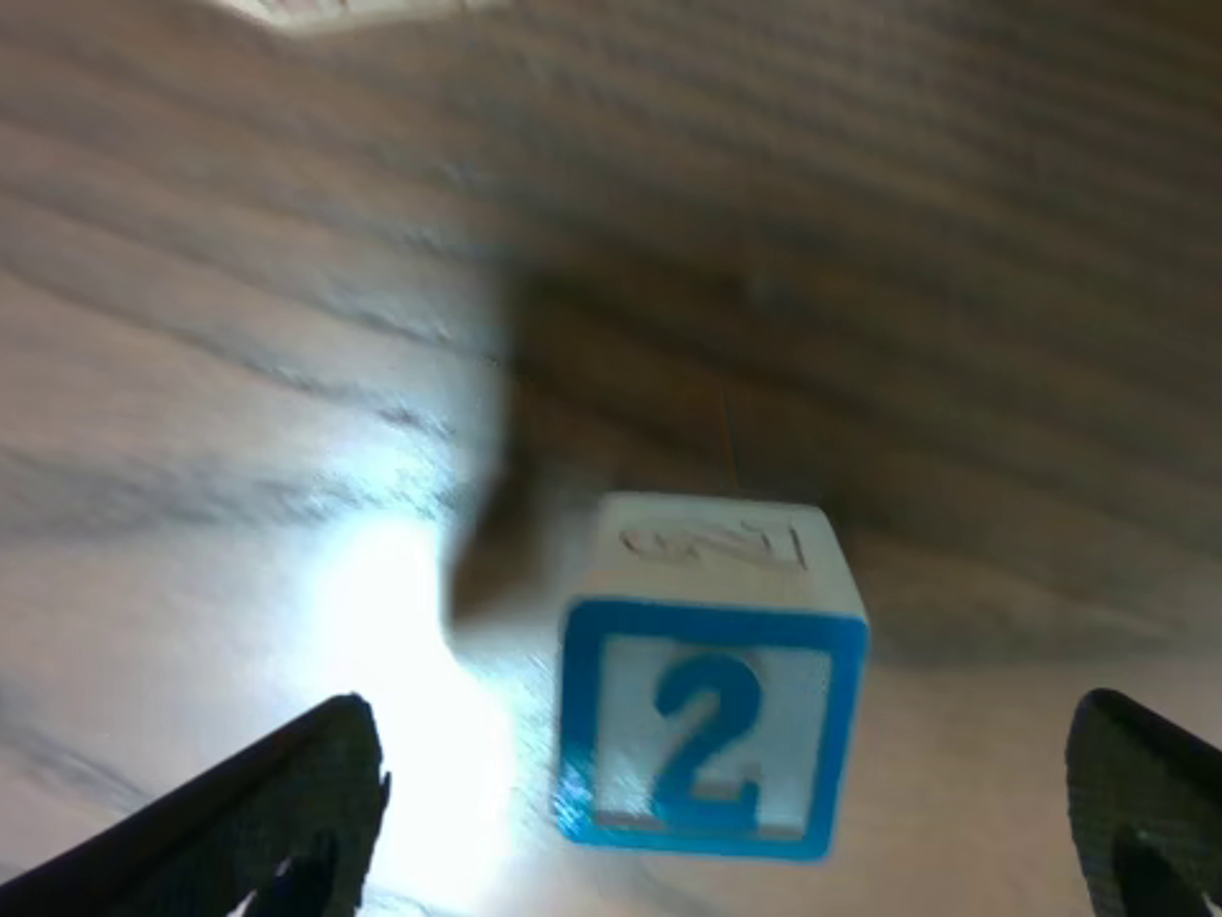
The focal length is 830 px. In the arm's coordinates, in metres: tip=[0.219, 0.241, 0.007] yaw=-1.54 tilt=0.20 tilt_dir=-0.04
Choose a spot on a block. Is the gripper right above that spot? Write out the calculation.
Block: at (716, 620)
Going straight down, the gripper lands at: (711, 758)
Gap right in the image ≈ 0.001 m
Gap up in the image ≈ 0.022 m
Image right, in the arm's axes = (cos(yaw), sin(yaw)) = (cos(-1.54), sin(-1.54)) = (0.031, -1.000)
Image up, in the arm's axes = (-sin(yaw), cos(yaw)) = (1.000, 0.031)
Move = gap right × image right + gap up × image up = 0.001 × (0.031, -1.000) + 0.022 × (1.000, 0.031) = (0.022, 0.000) m
New position = tip + move = (0.219, 0.241) + (0.022, 0.000) = (0.241, 0.241) m
Distance to move = √(0.022² + 0.000²) = 0.022 m
Lined up (within 0.02 m)? 0.022 ≥ 0.02, so no
